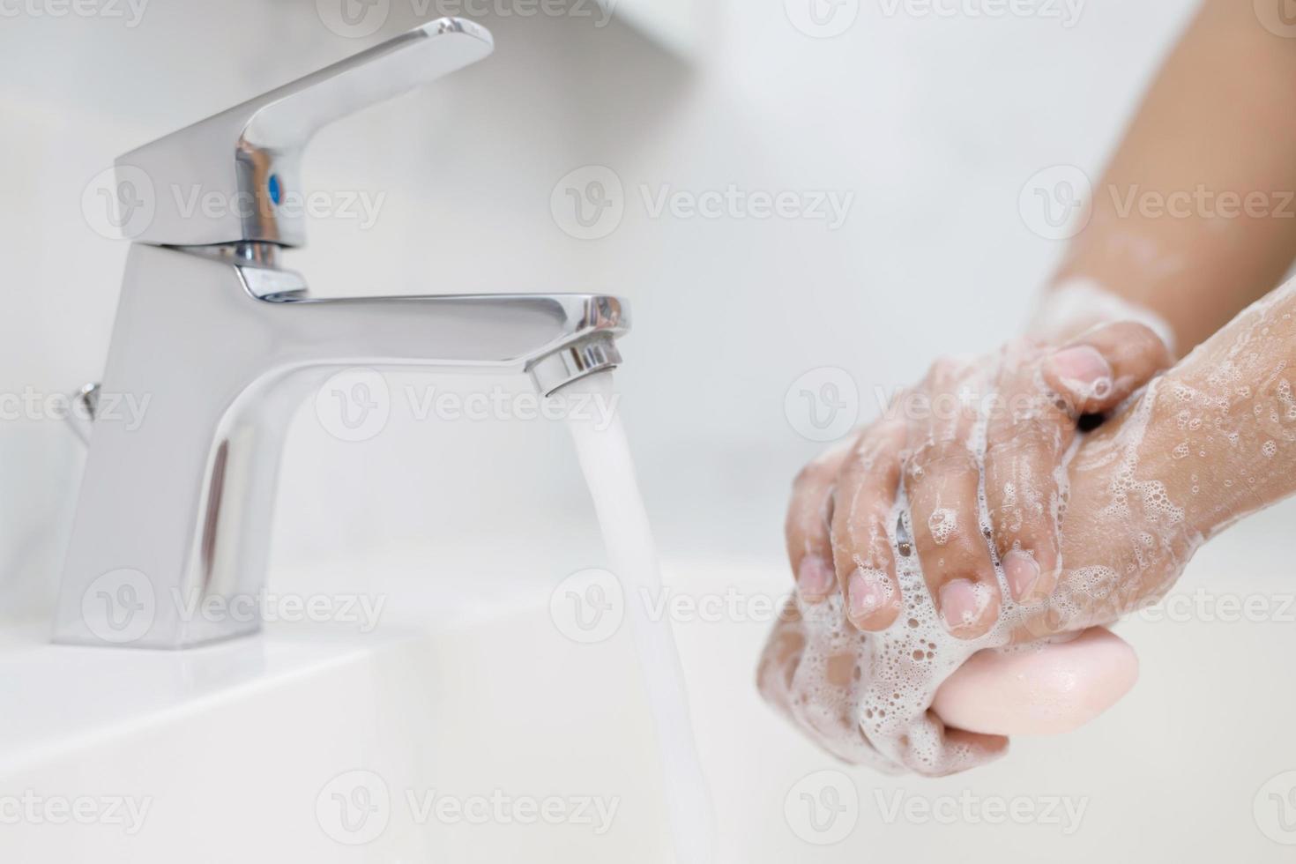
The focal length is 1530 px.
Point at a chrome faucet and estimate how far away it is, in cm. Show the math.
Position in the image: (262, 355)
Edges: (75, 640), (469, 24)
Size in pixels = sqrt((469 - 75)^2 + (640 - 24)^2) = 731 px
Real size ≈ 17.3 cm
Depth = focal length * real size / size in pixels = 1530 * 17.3 / 731 = 36.2 cm
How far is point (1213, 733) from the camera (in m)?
0.474
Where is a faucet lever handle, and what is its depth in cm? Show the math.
Position in the image: (272, 140)
Edges: (127, 231), (474, 24)
Size in pixels = sqrt((474 - 127)^2 + (231 - 24)^2) = 404 px
Real size ≈ 9.3 cm
Depth = focal length * real size / size in pixels = 1530 * 9.3 / 404 = 35.2 cm
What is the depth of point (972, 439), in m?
0.365
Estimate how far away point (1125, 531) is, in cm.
34.0
